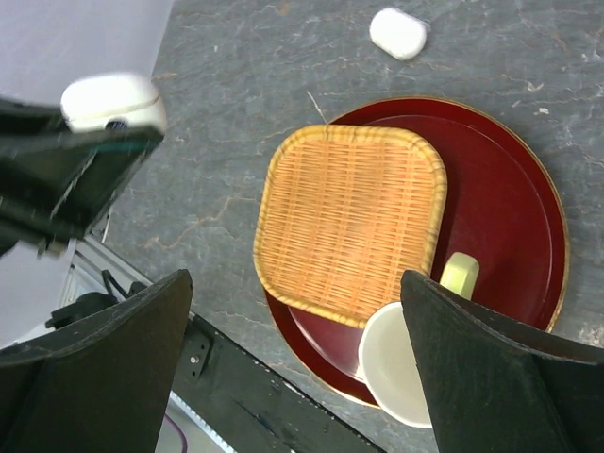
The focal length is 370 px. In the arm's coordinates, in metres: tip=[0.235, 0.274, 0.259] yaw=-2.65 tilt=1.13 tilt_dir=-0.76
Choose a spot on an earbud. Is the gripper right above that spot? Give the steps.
Earbud: pixel (116, 99)
Spot straight below the gripper: (437, 284)
Offset right in the image: about -0.106 m
Offset up in the image: about 0.101 m
Image right, in the arm's axes = (cos(yaw), sin(yaw)) = (cos(-2.65), sin(-2.65)) = (-0.882, -0.472)
Image up, in the arm's axes = (-sin(yaw), cos(yaw)) = (0.472, -0.882)
Move = offset right * image right + offset up * image up = -0.106 * (-0.882, -0.472) + 0.101 * (0.472, -0.882) = (0.141, -0.039) m
New position = tip + move = (0.235, 0.274) + (0.141, -0.039) = (0.376, 0.235) m
Length of the move = sqrt(0.141^2 + (-0.039)^2) = 0.146 m
Lined up (within 0.02 m)? 0.146 >= 0.02, so no
